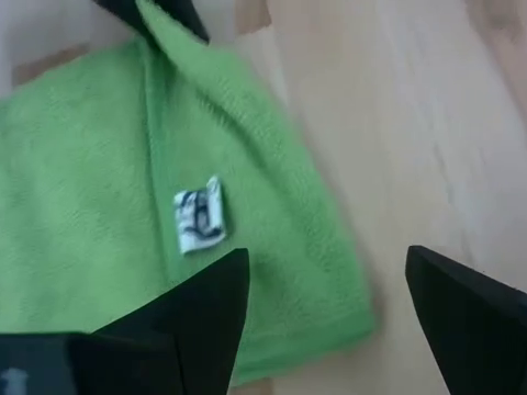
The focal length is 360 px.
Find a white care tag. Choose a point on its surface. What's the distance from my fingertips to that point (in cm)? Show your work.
Where the fingertips would meet: at (325, 263), depth ≈ 11.0 cm
White care tag: at (200, 215), depth ≈ 13.6 cm
Ahead = object depth − fingertip depth = 13.6 − 11.0 = 2.6 cm
Right of the fingertips ≈ -4.5 cm
Down from the fingertips ≈ -1.4 cm
Total distance = √(ahead² + right² + down²) = √(2.6² + (-4.5)² + (-1.4)²) = 5.4 cm
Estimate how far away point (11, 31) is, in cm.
19.0
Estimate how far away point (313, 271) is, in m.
0.13
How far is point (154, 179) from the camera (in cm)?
14.6
